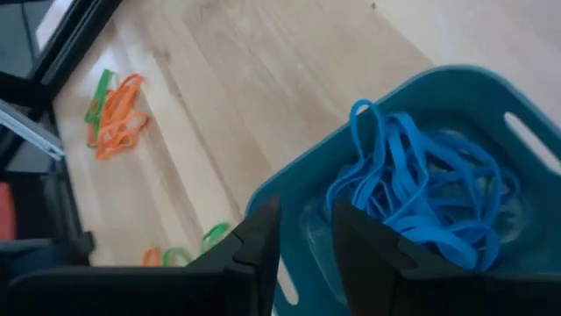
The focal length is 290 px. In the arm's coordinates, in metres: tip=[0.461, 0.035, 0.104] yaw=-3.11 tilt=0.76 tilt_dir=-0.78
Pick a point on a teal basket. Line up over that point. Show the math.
Teal basket: pixel (457, 99)
Where the gripper would land: (379, 207)
Error right in the picture ≈ 0.052 m
Error up in the picture ≈ 0.055 m
Picture right, in the arm's axes = (cos(yaw), sin(yaw)) = (cos(-3.11), sin(-3.11)) = (-1.000, -0.032)
Picture up, in the arm's axes = (-sin(yaw), cos(yaw)) = (0.032, -1.000)
Move = error right × picture right + error up × picture up = 0.052 × (-1.000, -0.032) + 0.055 × (0.032, -1.000) = (-0.050, -0.057) m
Goal = tip + move = (0.461, 0.035) + (-0.050, -0.057) = (0.411, -0.022) m
Distance to move = √((-0.050)² + (-0.057)²) = 0.076 m
Lined up before moving (within 0.02 m)? 0.076 ≥ 0.02, so no
